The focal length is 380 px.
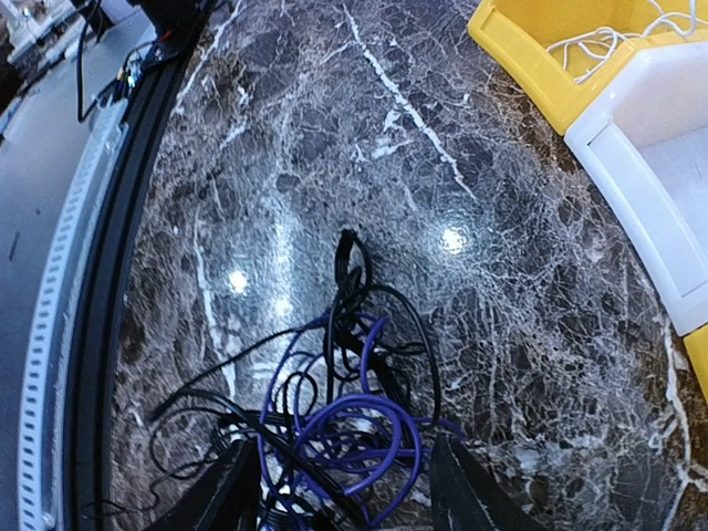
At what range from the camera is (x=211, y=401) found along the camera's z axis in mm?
192

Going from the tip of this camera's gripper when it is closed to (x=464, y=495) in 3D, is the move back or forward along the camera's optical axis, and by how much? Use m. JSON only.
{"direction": "back", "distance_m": 0.029}

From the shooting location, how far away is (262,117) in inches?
10.96

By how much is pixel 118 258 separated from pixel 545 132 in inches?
12.55

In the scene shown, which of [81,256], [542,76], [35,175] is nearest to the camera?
[542,76]

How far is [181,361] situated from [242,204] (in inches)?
4.29

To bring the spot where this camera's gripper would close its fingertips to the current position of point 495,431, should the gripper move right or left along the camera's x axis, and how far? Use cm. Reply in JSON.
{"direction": "right", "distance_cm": 6.9}

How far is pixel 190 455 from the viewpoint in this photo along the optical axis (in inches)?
7.24

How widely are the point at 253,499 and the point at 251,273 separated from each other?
156 millimetres

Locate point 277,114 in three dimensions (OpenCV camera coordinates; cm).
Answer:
(-5.2, -11.8, 27.6)

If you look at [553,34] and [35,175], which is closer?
[553,34]

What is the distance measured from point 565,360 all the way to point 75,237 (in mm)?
380

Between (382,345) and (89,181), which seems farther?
(89,181)

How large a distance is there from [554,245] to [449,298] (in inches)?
2.57

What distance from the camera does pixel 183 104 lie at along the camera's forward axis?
32.3 centimetres

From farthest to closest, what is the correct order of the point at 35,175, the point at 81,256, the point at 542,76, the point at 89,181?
the point at 35,175 → the point at 89,181 → the point at 81,256 → the point at 542,76

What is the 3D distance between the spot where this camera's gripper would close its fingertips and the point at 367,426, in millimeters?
80

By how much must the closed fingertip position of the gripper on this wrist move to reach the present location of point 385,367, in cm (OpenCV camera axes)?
(2.0, -0.4, 8.2)

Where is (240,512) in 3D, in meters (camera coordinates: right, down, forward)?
(-0.022, 0.054, 0.069)

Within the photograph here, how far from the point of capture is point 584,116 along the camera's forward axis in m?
0.16

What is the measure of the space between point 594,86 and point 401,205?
0.424 feet

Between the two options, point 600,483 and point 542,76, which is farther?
point 542,76

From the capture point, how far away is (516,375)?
0.16 metres

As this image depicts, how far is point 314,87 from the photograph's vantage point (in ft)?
0.91

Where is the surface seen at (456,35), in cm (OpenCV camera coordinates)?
(9.4, -19.3, 26.8)

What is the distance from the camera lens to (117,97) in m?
0.37

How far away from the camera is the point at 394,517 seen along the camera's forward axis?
0.15 meters
